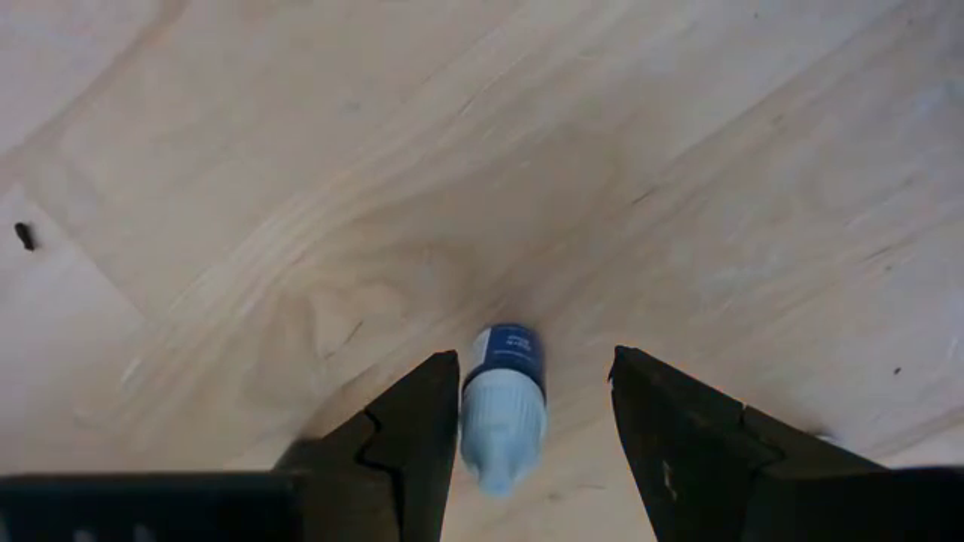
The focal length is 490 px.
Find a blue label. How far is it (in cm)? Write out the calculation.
Position in the image: (512, 348)
Edges: (477, 351), (543, 360)
Span in the image = √((543 − 477)² + (360 − 351)²) = 67 px
Actual span ≈ 1.5 cm
Depth = focal length × actual span / span in the image = 490 × 1.5 / 67 = 11.0 cm
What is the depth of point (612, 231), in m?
0.11
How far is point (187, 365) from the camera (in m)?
0.13
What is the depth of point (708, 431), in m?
0.07
